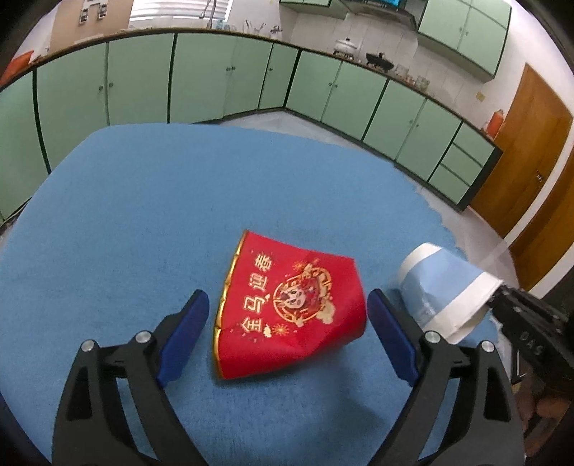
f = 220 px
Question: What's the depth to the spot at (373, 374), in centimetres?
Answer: 11.8 centimetres.

